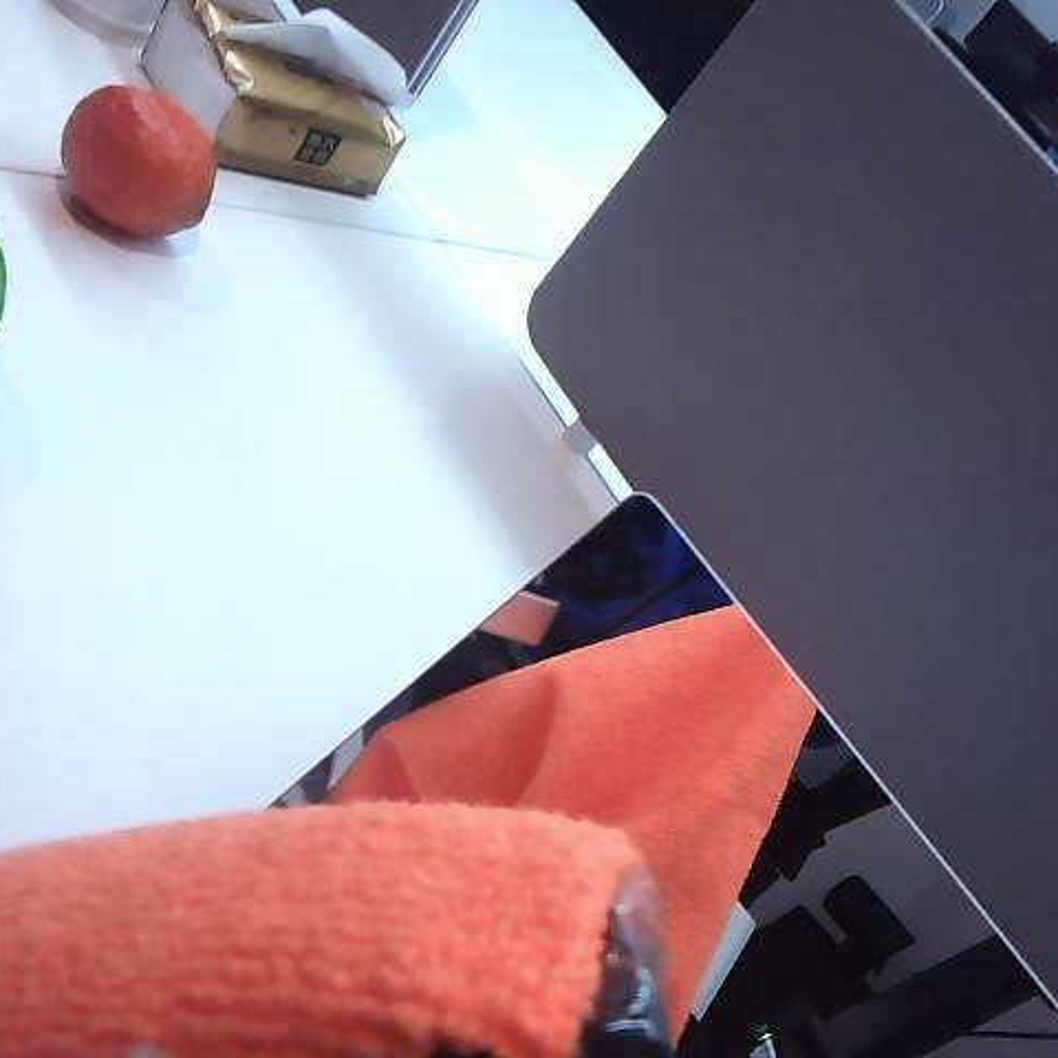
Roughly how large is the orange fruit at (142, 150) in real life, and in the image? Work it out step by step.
Real size ≈ 7.0 cm
Edges: (108, 221), (168, 100)
Size in the image = √((168 - 108)² + (221 - 100)²) = 135 px
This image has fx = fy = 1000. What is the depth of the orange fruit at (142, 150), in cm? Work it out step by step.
Depth = focal length · real size / size in the image = 1000 · 7.0 / 135 = 51.9 cm
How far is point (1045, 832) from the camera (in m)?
0.569
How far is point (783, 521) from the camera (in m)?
0.634
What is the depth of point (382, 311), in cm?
67.1
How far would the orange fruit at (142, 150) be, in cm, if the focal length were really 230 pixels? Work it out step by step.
Depth = focal length · real size / size in the image = 230 · 7.0 / 135 = 11.9 cm
